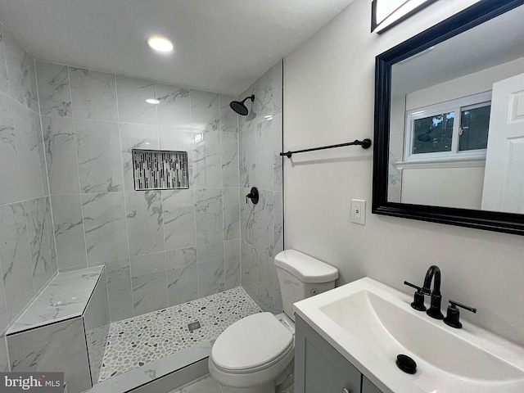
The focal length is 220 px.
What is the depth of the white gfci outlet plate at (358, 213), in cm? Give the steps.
Endpoints: (358, 199), (358, 224)
Real size ≈ 12.9 cm
Size in pixels = 224 − 199 = 25 px
Distance from the camera = focal length × real size ÷ size in pixels = 220 × 12.9 ÷ 25 = 113.5 cm
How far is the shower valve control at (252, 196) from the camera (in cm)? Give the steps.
Endpoints: (254, 186), (254, 204)
Real size ≈ 17.7 cm
Size in pixels = 204 − 186 = 18 px
Distance from the camera = focal length × real size ÷ size in pixels = 220 × 17.7 ÷ 18 = 216.3 cm
